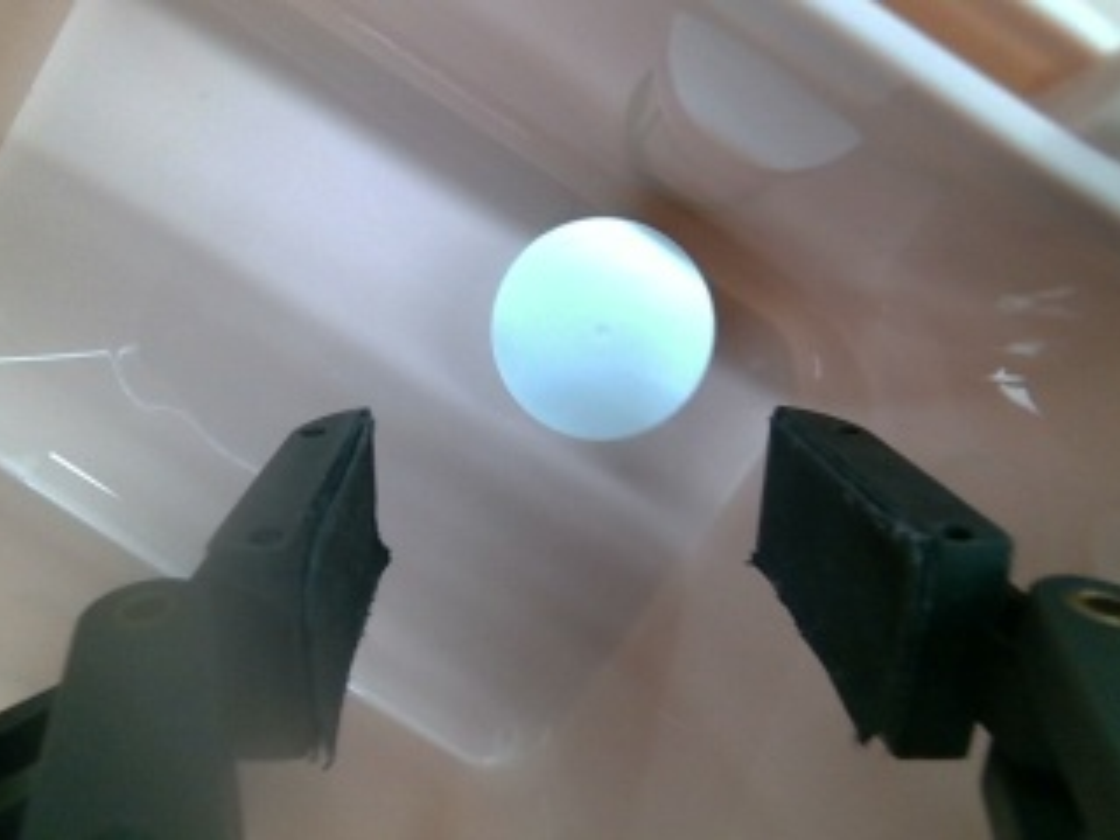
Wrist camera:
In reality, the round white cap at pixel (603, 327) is 0.04 metres wide.
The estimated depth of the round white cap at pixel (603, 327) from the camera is 0.14 metres.
